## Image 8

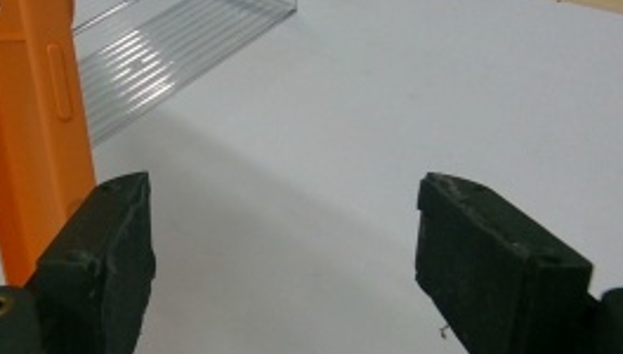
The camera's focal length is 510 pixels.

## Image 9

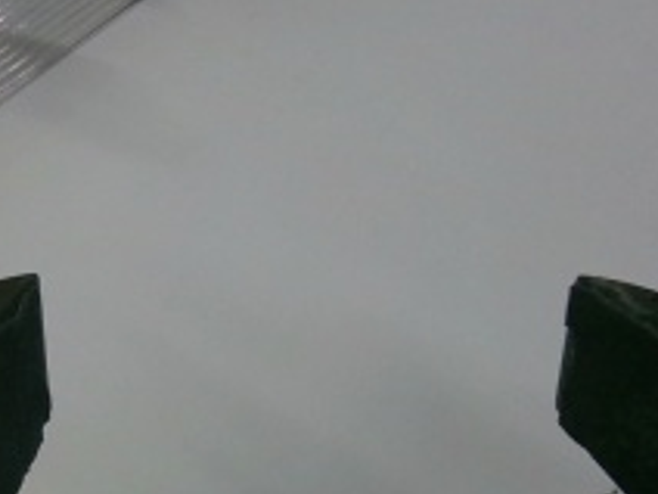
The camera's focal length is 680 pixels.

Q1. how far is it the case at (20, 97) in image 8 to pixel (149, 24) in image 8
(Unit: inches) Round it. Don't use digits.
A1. ten inches

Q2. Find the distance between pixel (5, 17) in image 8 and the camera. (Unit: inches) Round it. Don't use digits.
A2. six inches

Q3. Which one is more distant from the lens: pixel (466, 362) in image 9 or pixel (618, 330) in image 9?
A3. pixel (466, 362) in image 9

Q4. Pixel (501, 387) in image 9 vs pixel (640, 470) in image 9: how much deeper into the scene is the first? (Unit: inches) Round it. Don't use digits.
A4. five inches

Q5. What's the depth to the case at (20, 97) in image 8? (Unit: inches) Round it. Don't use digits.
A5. six inches

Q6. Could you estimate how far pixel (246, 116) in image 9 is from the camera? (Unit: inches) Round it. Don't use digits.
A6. twelve inches

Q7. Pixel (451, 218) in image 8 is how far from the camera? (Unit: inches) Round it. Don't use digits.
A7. four inches

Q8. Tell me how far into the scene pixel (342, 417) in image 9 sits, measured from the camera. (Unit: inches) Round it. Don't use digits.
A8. eight inches

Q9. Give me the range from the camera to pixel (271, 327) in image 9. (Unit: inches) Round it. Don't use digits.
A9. nine inches

